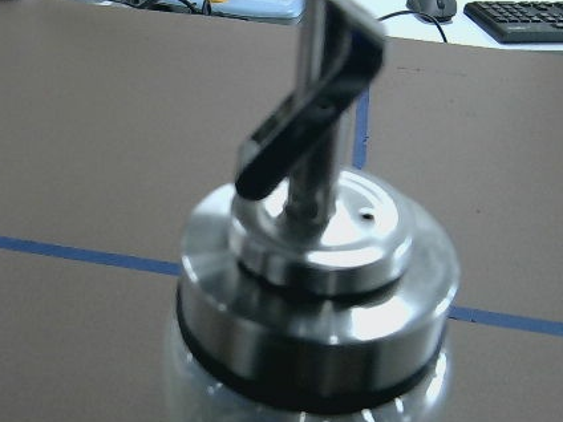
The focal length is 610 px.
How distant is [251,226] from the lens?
0.11 m

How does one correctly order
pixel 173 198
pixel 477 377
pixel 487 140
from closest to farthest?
pixel 477 377, pixel 173 198, pixel 487 140

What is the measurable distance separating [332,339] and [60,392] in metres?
0.22

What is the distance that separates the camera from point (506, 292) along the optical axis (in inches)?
14.16

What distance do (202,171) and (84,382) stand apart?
191mm

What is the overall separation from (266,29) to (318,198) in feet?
1.92

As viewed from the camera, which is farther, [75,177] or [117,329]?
[75,177]

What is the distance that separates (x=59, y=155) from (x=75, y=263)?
120mm

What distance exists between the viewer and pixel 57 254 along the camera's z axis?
1.145 feet

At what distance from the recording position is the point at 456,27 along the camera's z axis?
1000mm

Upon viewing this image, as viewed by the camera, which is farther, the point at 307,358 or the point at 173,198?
the point at 173,198

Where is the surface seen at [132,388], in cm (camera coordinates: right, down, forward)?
(-7.0, 8.3, 28.0)

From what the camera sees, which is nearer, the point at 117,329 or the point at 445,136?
the point at 117,329

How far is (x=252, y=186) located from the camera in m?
0.10

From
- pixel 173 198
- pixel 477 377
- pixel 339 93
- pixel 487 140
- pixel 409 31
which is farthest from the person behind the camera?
pixel 409 31

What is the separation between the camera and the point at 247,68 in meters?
0.58

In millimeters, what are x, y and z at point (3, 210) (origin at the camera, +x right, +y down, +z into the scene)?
(-176, -1, 377)

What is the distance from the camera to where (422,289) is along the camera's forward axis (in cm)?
10.9

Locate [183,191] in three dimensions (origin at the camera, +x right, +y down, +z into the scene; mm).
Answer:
(-66, -13, 410)

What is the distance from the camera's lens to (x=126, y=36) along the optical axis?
2.014 ft

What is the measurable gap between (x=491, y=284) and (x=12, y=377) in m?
0.27

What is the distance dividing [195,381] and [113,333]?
0.678ft

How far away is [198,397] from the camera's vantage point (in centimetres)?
11.4
